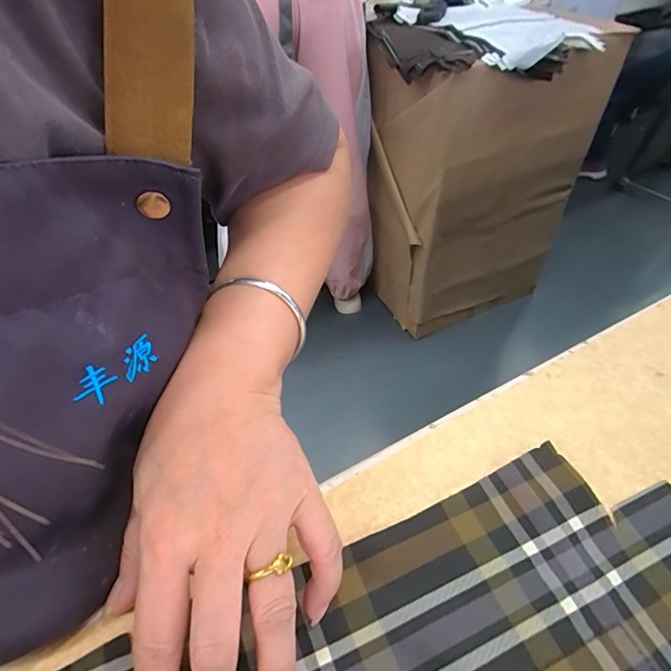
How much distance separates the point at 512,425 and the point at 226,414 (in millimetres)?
173

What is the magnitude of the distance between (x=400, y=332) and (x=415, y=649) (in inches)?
48.49

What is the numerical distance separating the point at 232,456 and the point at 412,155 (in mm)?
907

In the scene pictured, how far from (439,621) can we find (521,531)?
6.2 centimetres

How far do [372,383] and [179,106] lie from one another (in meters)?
1.294

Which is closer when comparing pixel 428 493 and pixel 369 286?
pixel 428 493

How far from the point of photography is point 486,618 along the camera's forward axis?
0.203 metres

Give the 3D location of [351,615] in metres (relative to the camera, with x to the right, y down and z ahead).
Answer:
(0.008, 0.133, 0.206)

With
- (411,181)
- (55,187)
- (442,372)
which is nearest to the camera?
(55,187)

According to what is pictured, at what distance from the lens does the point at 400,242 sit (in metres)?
1.155

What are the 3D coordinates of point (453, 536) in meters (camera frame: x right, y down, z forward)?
(0.062, 0.105, 0.227)

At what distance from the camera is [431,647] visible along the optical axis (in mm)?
196

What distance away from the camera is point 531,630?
0.199 metres

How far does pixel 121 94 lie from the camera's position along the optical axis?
0.516 feet

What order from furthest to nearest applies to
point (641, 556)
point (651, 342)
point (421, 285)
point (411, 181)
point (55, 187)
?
1. point (421, 285)
2. point (411, 181)
3. point (651, 342)
4. point (641, 556)
5. point (55, 187)

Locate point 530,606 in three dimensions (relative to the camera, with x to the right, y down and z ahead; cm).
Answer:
(9.2, 12.8, 20.5)

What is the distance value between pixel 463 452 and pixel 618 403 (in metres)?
0.110

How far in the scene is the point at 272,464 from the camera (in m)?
0.197

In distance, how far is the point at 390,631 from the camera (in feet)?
0.660

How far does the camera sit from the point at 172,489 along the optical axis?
0.605 ft

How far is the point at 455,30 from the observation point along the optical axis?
842mm

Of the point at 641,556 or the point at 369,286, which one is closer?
the point at 641,556

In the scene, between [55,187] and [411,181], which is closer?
[55,187]
